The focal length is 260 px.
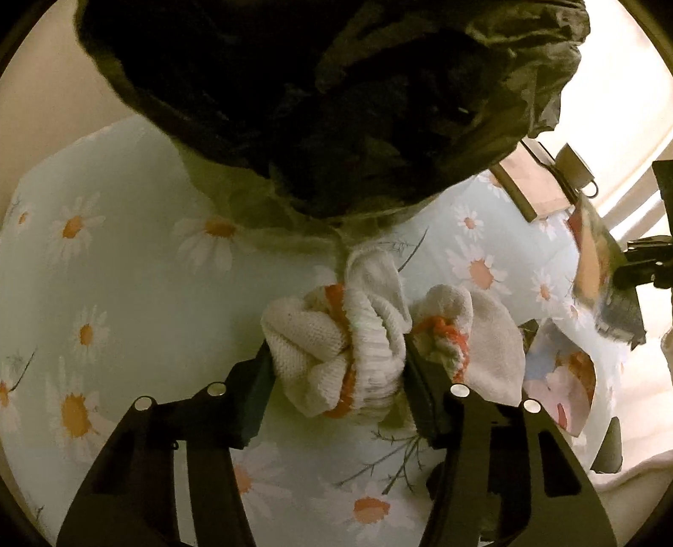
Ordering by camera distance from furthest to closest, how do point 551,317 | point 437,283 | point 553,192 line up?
1. point 553,192
2. point 551,317
3. point 437,283

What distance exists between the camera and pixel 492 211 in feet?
0.77

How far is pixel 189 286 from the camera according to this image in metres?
0.13

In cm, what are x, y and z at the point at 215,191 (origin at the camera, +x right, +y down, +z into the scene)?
(-5.0, -3.4, 9.6)

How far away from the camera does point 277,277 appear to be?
146 mm

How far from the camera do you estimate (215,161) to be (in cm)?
6.4

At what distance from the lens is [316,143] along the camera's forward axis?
6.3 cm

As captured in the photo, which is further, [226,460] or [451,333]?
[451,333]

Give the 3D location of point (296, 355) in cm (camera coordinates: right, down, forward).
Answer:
(-1.6, 3.2, 9.9)

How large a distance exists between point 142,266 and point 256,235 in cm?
7.6

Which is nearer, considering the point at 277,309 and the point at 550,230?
the point at 277,309

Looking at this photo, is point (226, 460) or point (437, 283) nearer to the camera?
point (226, 460)

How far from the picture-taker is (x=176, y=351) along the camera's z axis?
0.11 meters

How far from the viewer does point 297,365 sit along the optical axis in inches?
3.84

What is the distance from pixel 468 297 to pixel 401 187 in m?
0.08

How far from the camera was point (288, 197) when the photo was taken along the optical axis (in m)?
0.09

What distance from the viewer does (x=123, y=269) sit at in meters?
0.12

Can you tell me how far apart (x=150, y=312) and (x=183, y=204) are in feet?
0.25

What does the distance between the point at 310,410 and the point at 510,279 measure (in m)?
0.20

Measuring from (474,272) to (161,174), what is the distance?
256mm

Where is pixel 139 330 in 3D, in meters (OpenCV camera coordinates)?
(-0.108, 0.031, 0.111)

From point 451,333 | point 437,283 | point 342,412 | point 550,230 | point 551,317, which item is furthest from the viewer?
point 550,230

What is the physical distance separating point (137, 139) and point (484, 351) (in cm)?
31.6
